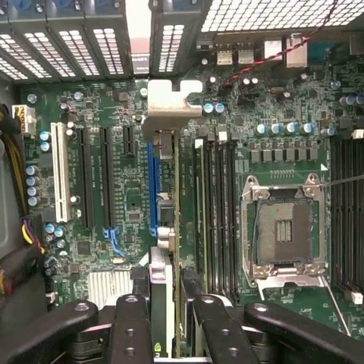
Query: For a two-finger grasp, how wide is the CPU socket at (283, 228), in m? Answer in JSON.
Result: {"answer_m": 0.077}
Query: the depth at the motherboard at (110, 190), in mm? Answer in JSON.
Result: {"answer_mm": 263}
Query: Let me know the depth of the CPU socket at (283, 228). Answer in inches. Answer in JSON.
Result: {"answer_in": 10.7}
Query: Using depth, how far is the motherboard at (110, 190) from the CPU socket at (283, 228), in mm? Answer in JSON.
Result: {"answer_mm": 161}
